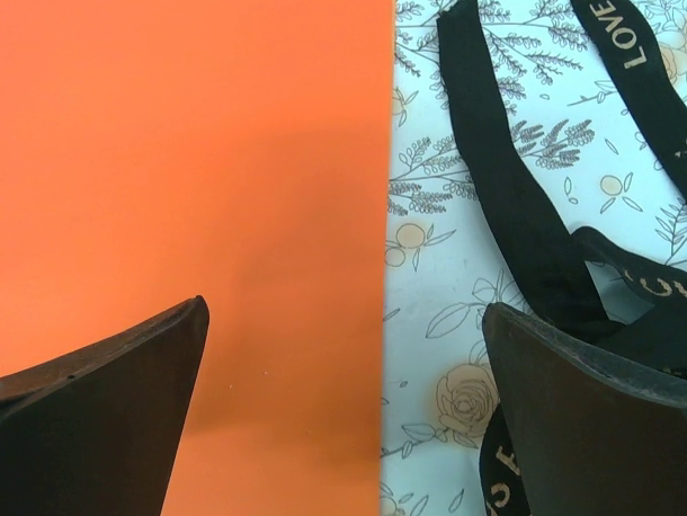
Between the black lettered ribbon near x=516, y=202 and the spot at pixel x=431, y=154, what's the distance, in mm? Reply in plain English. The distance separating the black lettered ribbon near x=516, y=202 and the spot at pixel x=431, y=154 is roughly 40 millimeters.
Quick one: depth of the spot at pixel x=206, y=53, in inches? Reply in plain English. The spot at pixel x=206, y=53 lies at roughly 8 inches from the camera.
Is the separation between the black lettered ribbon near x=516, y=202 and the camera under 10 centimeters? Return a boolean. false
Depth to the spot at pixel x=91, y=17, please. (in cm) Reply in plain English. Looking through the camera, the spot at pixel x=91, y=17 is about 20 centimeters away.
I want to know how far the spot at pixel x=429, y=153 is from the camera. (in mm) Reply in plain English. The camera is separated from the spot at pixel x=429, y=153 by 189 millimeters.
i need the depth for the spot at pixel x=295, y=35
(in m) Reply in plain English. Along the camera's viewing axis, the spot at pixel x=295, y=35 is 0.20 meters out.
